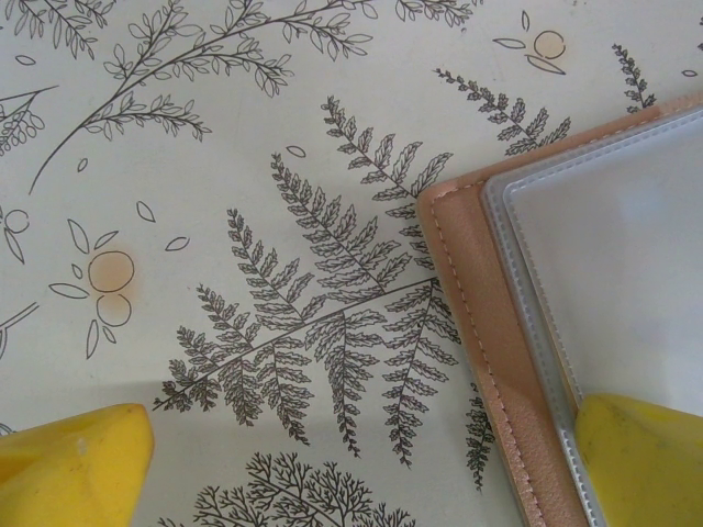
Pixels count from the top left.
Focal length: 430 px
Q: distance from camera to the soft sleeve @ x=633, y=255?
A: 98 mm
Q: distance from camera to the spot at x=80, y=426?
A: 80 mm
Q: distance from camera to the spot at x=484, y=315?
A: 100 mm
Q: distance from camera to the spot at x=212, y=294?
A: 110 mm
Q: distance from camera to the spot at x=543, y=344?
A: 99 mm
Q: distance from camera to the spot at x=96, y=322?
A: 112 mm
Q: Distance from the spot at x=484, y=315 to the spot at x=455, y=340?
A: 10 mm
